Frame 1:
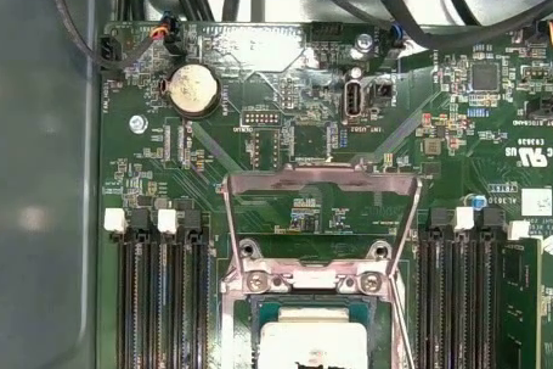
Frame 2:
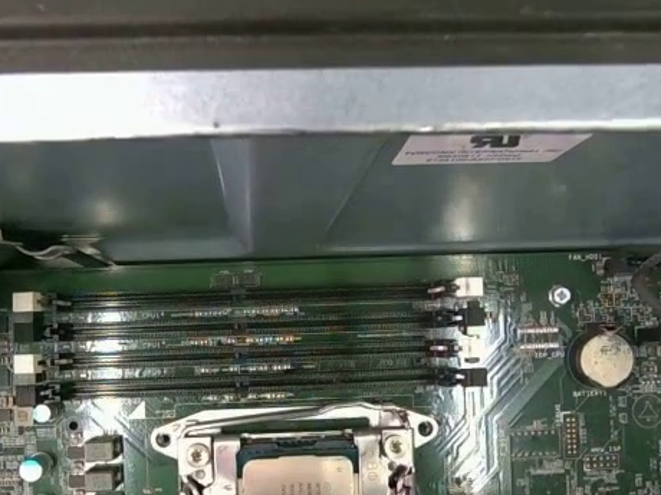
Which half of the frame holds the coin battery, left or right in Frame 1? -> left
